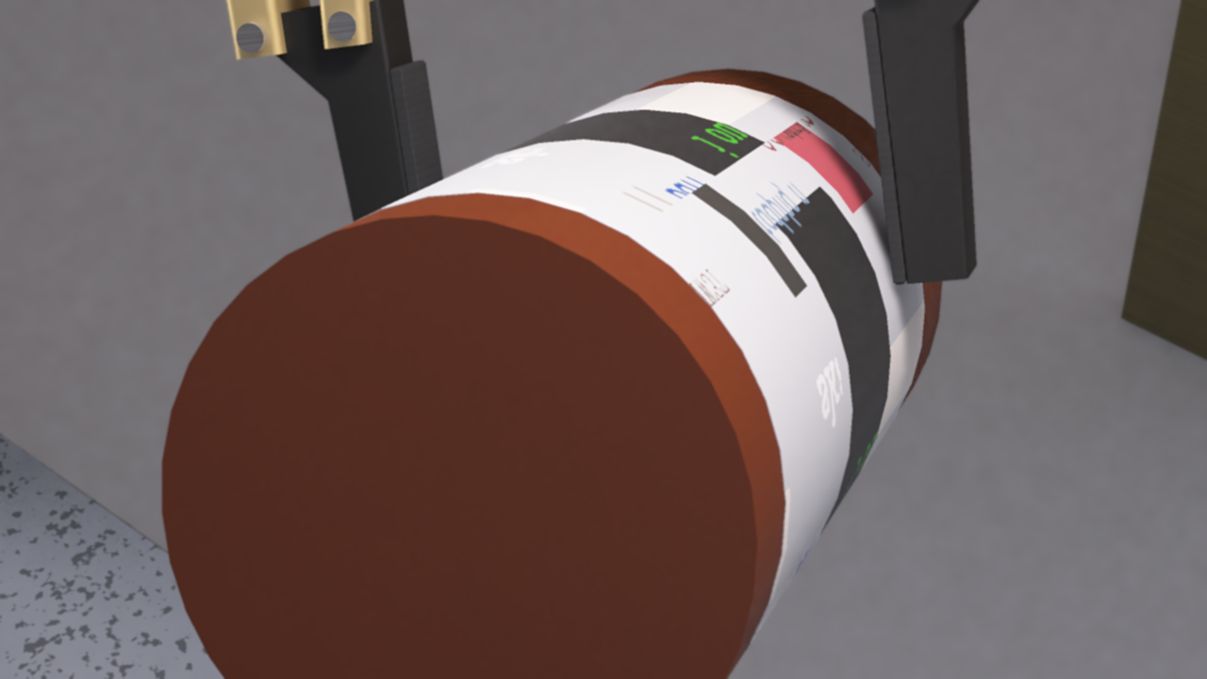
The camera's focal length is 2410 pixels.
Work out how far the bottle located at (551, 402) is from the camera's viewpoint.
About 0.260 m

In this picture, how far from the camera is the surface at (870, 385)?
About 0.325 m

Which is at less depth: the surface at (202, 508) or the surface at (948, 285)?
The surface at (202, 508)

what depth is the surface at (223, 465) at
About 0.273 m

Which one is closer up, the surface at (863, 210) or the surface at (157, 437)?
The surface at (863, 210)

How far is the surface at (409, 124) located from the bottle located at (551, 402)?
About 0.111 m

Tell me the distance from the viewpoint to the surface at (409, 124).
About 0.361 m

